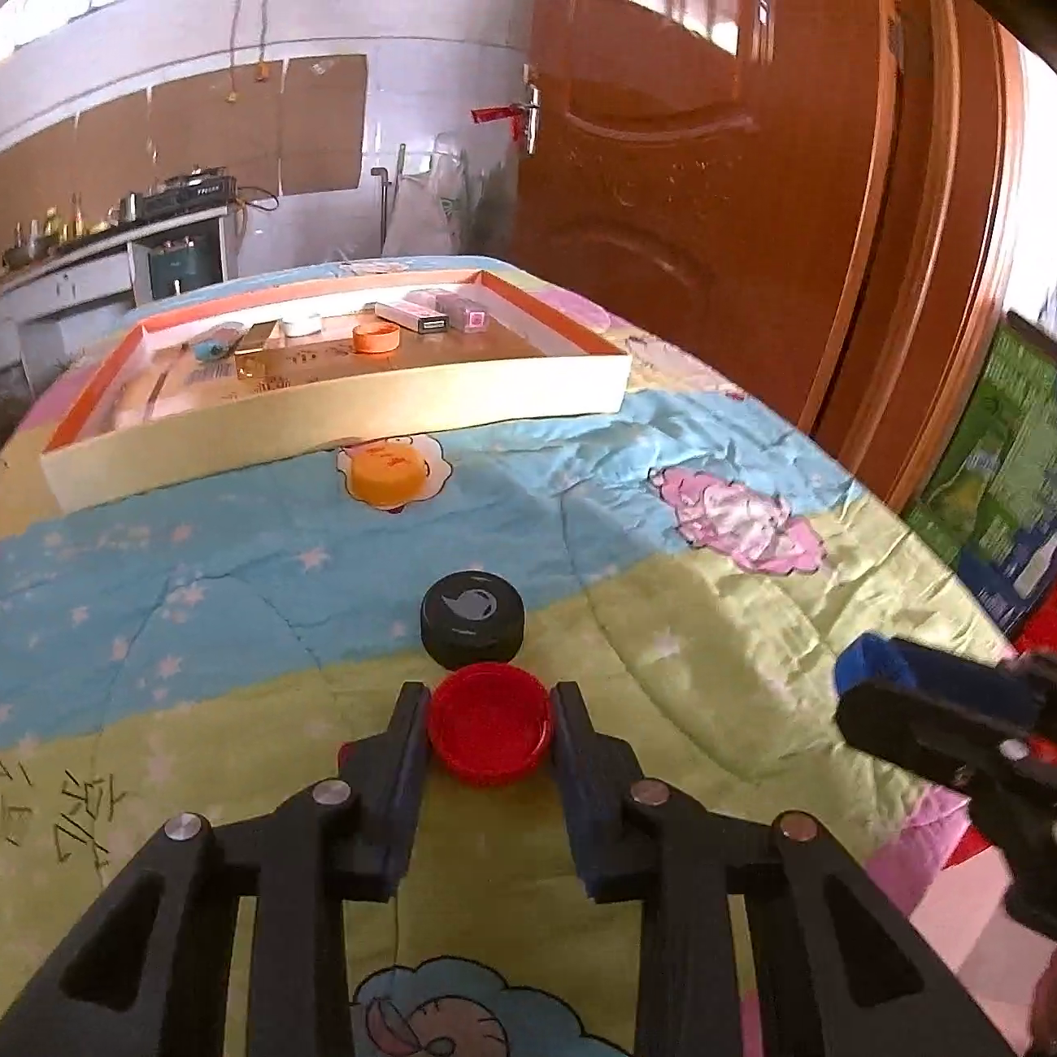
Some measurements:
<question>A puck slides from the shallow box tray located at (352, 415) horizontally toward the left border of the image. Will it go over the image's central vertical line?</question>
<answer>No</answer>
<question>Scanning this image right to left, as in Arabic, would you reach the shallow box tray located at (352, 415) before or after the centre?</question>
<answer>After</answer>
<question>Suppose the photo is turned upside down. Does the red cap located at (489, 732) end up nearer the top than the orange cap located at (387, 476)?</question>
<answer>Yes</answer>
